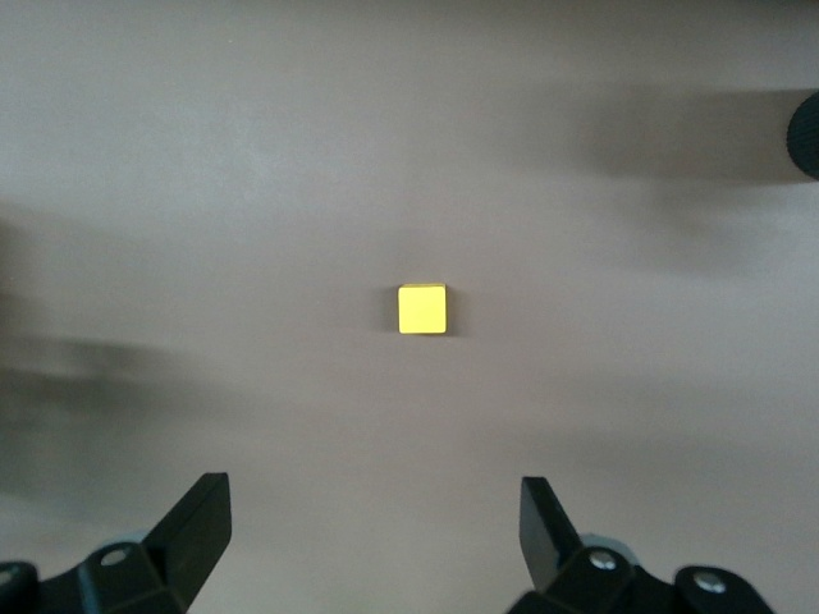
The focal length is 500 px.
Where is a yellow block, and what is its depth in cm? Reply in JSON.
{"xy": [422, 301], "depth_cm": 53.1}
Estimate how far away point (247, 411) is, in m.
0.618
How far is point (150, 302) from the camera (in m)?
0.608
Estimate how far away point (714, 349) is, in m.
0.562
